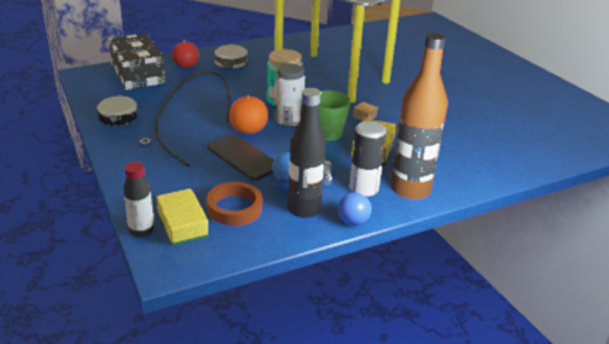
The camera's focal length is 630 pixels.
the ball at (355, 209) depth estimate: 1.05m
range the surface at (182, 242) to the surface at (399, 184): 0.41m
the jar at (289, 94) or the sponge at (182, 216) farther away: the jar
